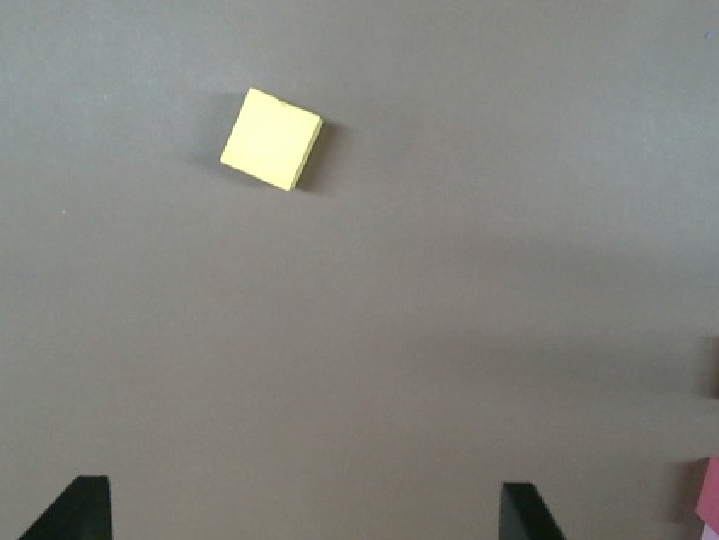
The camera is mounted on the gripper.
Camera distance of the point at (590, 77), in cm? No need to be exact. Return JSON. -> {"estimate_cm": 57}
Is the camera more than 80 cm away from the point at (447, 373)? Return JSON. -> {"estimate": false}
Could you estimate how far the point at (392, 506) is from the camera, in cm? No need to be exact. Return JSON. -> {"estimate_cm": 63}
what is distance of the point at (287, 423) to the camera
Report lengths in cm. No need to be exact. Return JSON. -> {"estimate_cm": 62}
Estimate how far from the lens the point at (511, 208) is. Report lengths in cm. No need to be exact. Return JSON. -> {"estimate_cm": 59}
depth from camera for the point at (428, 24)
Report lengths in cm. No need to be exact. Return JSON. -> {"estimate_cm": 56}
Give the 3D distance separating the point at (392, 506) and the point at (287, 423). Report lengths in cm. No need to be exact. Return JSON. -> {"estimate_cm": 13}
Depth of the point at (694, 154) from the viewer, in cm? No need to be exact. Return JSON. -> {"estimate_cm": 58}
